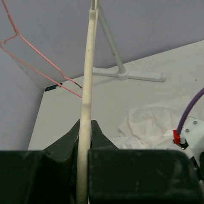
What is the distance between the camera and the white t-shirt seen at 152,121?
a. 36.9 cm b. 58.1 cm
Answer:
b
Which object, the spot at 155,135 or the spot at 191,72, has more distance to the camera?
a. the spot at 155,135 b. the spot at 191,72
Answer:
b
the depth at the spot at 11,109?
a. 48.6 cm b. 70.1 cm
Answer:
b
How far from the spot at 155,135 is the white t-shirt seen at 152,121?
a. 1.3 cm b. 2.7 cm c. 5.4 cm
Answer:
c
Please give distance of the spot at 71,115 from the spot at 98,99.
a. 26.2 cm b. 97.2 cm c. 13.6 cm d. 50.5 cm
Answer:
c
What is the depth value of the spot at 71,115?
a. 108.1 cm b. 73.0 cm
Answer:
b
